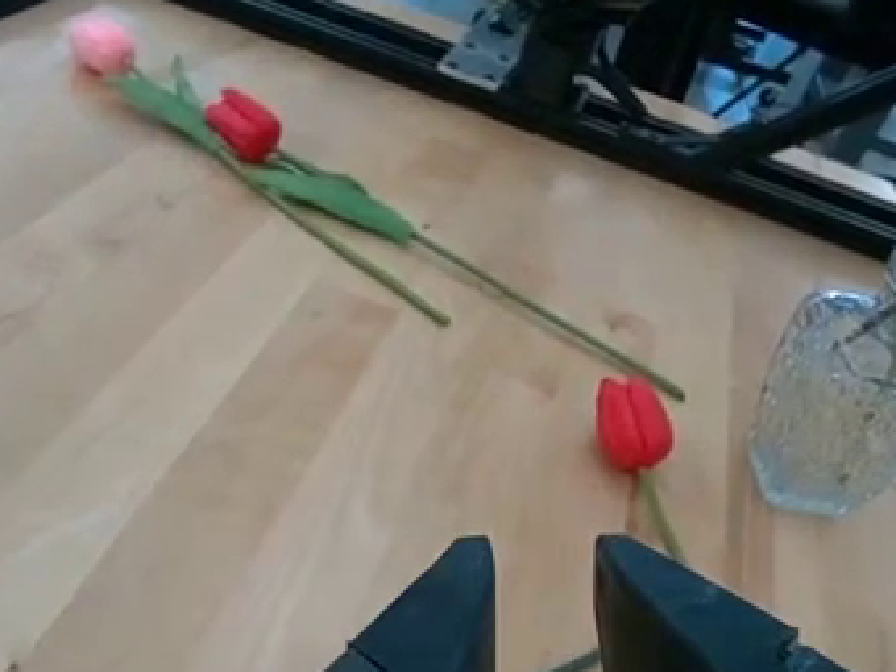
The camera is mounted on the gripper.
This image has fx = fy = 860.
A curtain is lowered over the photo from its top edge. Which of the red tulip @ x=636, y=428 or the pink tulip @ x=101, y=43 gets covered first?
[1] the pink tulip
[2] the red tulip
1
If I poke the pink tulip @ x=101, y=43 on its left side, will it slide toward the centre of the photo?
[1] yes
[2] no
1
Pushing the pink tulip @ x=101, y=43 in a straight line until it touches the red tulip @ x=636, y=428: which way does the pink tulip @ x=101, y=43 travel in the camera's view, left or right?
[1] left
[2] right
2
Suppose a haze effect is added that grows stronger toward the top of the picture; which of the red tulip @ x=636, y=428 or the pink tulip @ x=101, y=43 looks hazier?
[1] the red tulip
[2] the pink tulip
2
